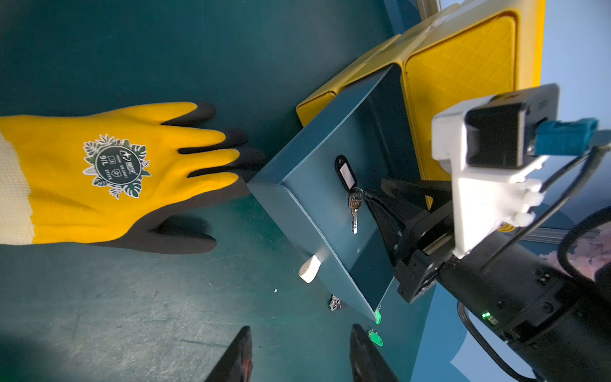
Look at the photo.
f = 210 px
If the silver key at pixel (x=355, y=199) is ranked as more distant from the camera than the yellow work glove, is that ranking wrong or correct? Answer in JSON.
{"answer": "correct"}
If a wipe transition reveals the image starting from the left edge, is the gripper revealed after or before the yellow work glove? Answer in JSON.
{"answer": "after"}
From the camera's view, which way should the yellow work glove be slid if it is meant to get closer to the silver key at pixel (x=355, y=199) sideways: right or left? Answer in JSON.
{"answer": "right"}
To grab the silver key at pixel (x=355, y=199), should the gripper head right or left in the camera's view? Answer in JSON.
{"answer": "right"}
